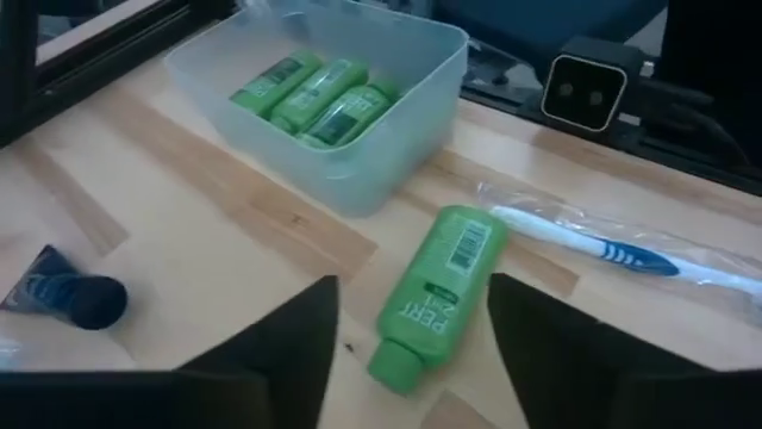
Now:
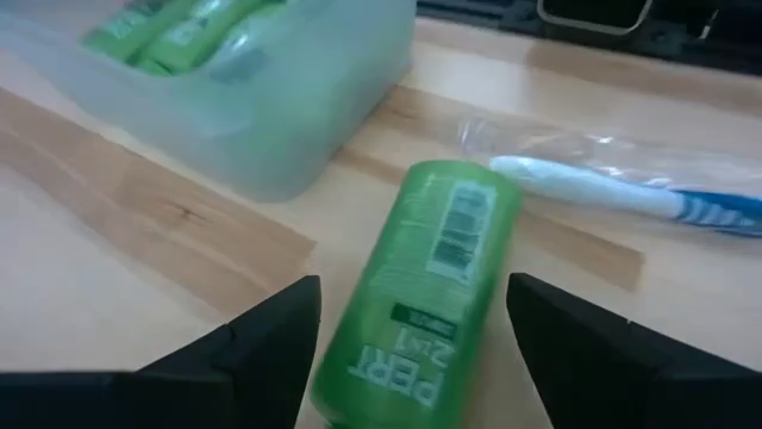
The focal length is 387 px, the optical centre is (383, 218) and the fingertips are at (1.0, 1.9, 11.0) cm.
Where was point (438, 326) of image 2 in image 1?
[448, 296]
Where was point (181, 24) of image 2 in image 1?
[301, 93]
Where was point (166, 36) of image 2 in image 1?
[290, 101]
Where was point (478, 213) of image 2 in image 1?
[478, 240]
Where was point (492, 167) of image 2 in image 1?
[491, 213]
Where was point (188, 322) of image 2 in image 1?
[295, 282]
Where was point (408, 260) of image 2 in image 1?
[436, 260]
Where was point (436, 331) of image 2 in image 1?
[447, 298]
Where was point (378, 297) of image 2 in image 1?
[416, 277]
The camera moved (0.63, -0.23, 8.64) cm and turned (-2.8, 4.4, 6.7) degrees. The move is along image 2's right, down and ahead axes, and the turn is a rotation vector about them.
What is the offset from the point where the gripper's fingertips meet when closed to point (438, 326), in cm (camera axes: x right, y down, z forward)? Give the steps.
Same point in image 1: (448, 296)
Lens distortion: small
Without the rotation = (448, 296) rotated by (2.8, -4.4, -6.7) degrees = (425, 270)
Disparity in y = 270 - 326 = -56 px
Pixels from centre = 270 - 218 = 52 px
Depth = (focal length · move down - pixels from centre · move ahead) / disparity = (387 · (-0.23) - 52 · 8.64) / (-56) = (-89.01 - 449.28) / (-56) = -538.29 / (-56) = 9.6 cm
Right of the camera = (x - centre x) · depth / focal length = (438 - 383) · 9.6 / 387 = 1.4 cm
Down from the camera = (y - centre y) · depth / focal length = (326 - 218) · 9.6 / 387 = 2.7 cm
From the fingertips = (right, down, depth) - fingertips = (1.4, 2.7, 9.6) - (1.0, 1.9, 11.0) = (0.4, 0.8, -1.4) cm
If I closed now, would that point be between the fingertips? yes
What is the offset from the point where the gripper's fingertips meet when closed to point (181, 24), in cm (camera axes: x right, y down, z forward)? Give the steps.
Same point in image 1: (301, 93)
Lens distortion: small
Without the rotation = (301, 93) rotated by (2.8, -4.4, -6.7) degrees = (252, 82)
Disparity in x = 252 - 181 = 71 px
Pixels from centre = 252 - 383 = -131 px
Depth = (focal length · move right - pixels from centre · move ahead) / disparity = (387 · 0.63 - (-131) · 8.64) / 71 = (243.81 - (-1131.84)) / 71 = 1375.65 / 71 = 19.4 cm
Right of the camera ≈ -10.3 cm
Down from the camera ≈ -9.9 cm
From the fingertips = (right, down, depth) - fingertips = (-10.3, -9.9, 19.4) - (1.0, 1.9, 11.0) = (-11.3, -11.8, 8.4) cm
If I closed now, would that point be between the fingertips? no
